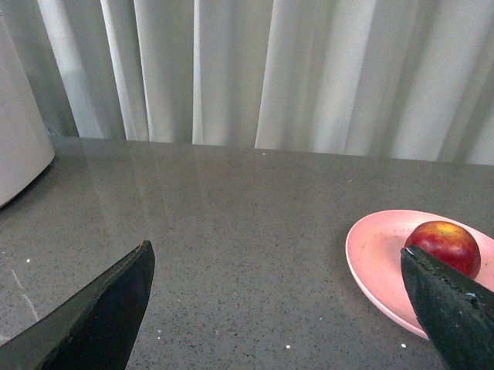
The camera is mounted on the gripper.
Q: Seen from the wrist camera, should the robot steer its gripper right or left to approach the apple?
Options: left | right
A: right
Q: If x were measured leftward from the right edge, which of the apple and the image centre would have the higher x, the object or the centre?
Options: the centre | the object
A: the centre
